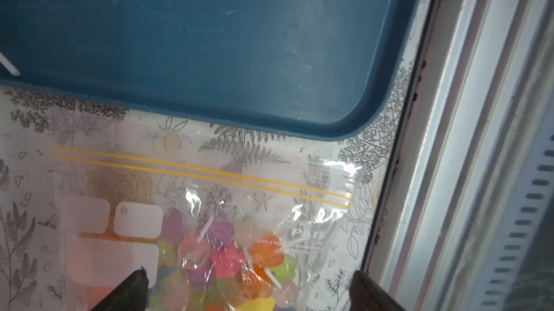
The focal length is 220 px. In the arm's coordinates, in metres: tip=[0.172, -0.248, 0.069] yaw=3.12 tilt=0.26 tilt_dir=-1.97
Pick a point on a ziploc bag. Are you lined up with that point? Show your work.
Ziploc bag: at (227, 235)
Going straight down, the gripper lands at: (243, 212)
Offset right in the picture: about -0.012 m
Offset up in the picture: about -0.013 m
Picture right, in the arm's axes = (cos(yaw), sin(yaw)) = (cos(3.12), sin(3.12)) = (-1.000, 0.022)
Picture up, in the arm's axes = (-sin(yaw), cos(yaw)) = (-0.022, -1.000)
Move = offset right * picture right + offset up * picture up = -0.012 * (-1.000, 0.022) + (-0.013) * (-0.022, -1.000) = (0.012, 0.013) m
Goal = tip + move = (0.172, -0.248) + (0.012, 0.013) = (0.184, -0.235) m
Length of the move = sqrt(0.012^2 + 0.013^2) = 0.018 m
Lined up (within 0.02 m)? 0.018 < 0.02, so yes
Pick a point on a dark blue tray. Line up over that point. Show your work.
Dark blue tray: at (258, 38)
Going straight down, the gripper lands at: (243, 212)
Offset right in the picture: about 0.010 m
Offset up in the picture: about 0.102 m
Picture right, in the arm's axes = (cos(yaw), sin(yaw)) = (cos(3.12), sin(3.12)) = (-1.000, 0.022)
Picture up, in the arm's axes = (-sin(yaw), cos(yaw)) = (-0.022, -1.000)
Move = offset right * picture right + offset up * picture up = 0.010 * (-1.000, 0.022) + 0.102 * (-0.022, -1.000) = (-0.012, -0.102) m
Goal = tip + move = (0.172, -0.248) + (-0.012, -0.102) = (0.160, -0.350) m
Length of the move = sqrt((-0.012)^2 + (-0.102)^2) = 0.103 m
Lined up before moving (within 0.02 m)? 0.103 >= 0.02, so no
